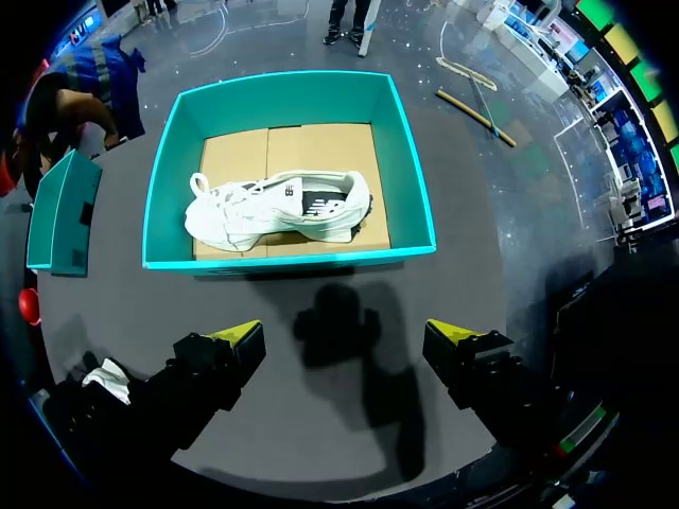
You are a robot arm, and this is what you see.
Which is the more distant of the spot at column 326, row 425 and the spot at column 476, row 206? Reply in plain English. Answer: The spot at column 476, row 206.
Which is more close to camera, the spot at column 406, row 97 or the spot at column 395, row 368? Reply in plain English. Answer: Pretty sure it's the spot at column 395, row 368.
What's the depth to the spot at column 487, row 291? Reply in plain English. Answer: Roughly 40.1 cm from the viewpoint.
Estimate how far from the lens the spot at column 297, row 417 is. Reply in plain English. Answer: 31.3 cm from the camera.
Along the viewing direction, how far away is the spot at column 277, row 311? Reply in plain English. Answer: 34.6 cm from the camera.
